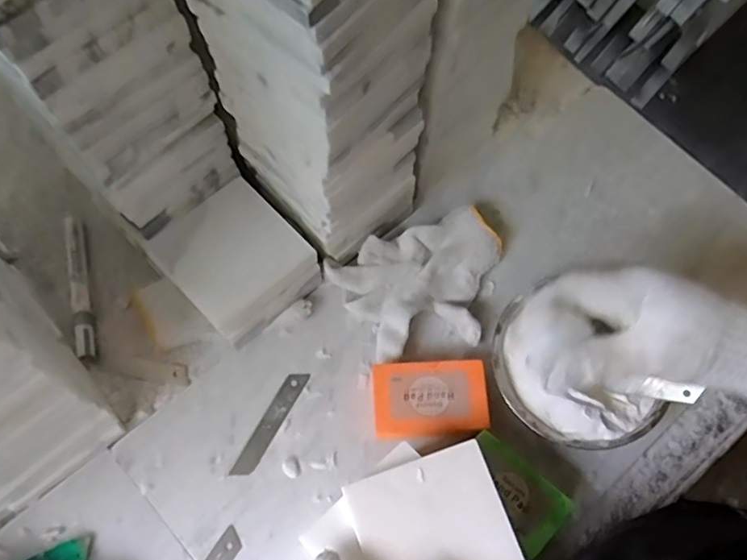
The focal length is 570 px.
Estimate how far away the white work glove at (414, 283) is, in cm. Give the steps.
Opposite edges: (345, 305), (502, 255)
True span ≈ 14.8 cm
Span in pixels = √((502 - 345)² + (305 - 255)²) = 165 px
Distance = focal length · true span / span in pixels = 570 · 14.8 / 165 = 51.1 cm
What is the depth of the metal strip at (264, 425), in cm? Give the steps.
Opposite edges: (300, 373), (239, 476)
True span ≈ 10.2 cm
Span in pixels = √((300 - 239)² + (476 - 373)²) = 120 px
Distance = focal length · true span / span in pixels = 570 · 10.2 / 120 = 48.5 cm
